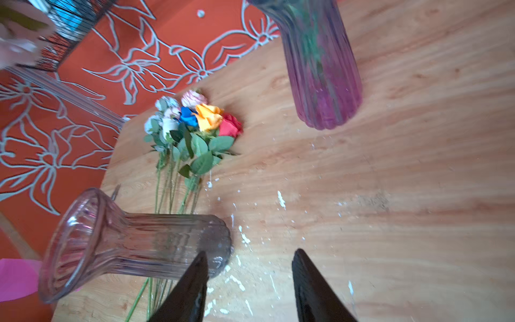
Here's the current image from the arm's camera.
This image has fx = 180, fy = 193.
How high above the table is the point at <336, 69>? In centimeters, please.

It's 10.0 centimetres up.

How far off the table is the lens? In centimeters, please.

The camera is at 29.3 centimetres.

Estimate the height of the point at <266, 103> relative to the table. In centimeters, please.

It's 0.0 centimetres up.

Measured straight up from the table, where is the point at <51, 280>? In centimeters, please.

It's 20.8 centimetres up.

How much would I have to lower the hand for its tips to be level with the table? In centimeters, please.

I'd estimate 20.1 centimetres.

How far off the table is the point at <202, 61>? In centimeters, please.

It's 3.3 centimetres up.

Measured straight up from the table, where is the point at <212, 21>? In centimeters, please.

Its height is 10.4 centimetres.

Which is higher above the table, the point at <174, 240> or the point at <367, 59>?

It's the point at <174, 240>.

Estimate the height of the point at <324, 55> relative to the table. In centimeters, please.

It's 12.7 centimetres up.

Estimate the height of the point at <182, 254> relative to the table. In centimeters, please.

It's 10.1 centimetres up.

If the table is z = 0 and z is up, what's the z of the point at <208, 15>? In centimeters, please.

Its height is 12.0 centimetres.

